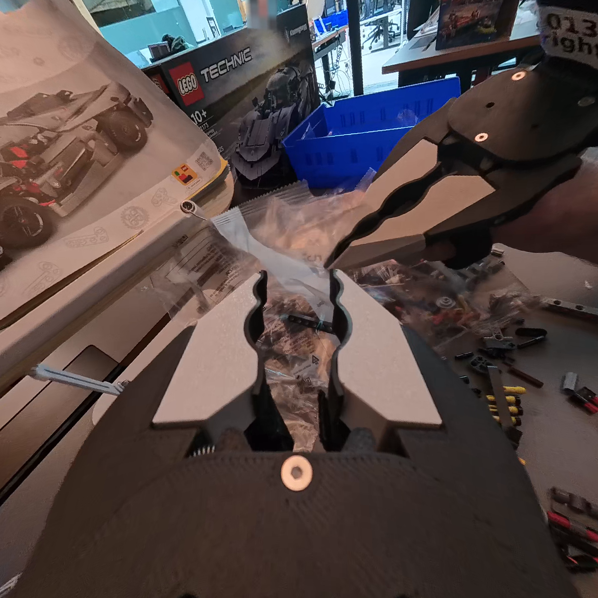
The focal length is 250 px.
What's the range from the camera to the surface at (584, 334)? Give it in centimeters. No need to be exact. 23 cm
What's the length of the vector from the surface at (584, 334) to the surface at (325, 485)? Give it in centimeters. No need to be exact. 32 cm
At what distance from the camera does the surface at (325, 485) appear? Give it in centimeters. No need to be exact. 5 cm
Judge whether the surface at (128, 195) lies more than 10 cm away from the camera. yes
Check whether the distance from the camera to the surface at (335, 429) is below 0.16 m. no
